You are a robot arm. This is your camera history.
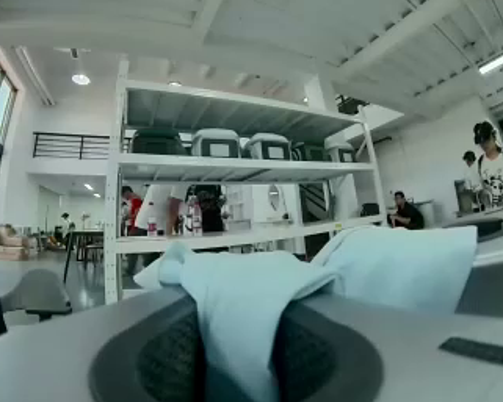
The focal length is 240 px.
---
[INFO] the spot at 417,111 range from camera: 3.9 metres
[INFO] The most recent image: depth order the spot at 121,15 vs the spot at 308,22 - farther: the spot at 308,22
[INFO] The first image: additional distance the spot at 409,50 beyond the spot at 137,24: 0.9 metres
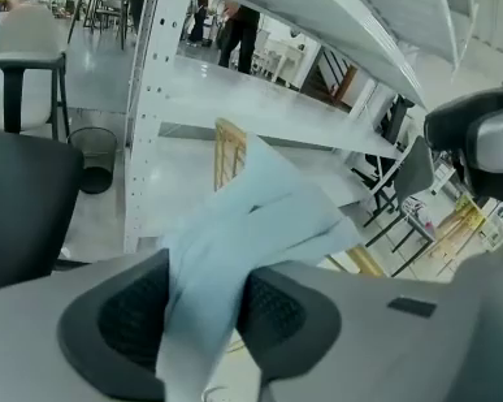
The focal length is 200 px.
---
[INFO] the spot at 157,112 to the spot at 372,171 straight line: 2.3 metres
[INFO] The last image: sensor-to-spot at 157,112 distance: 0.3 metres
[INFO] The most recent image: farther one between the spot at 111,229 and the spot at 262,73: the spot at 262,73
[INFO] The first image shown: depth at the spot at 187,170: 1.5 metres
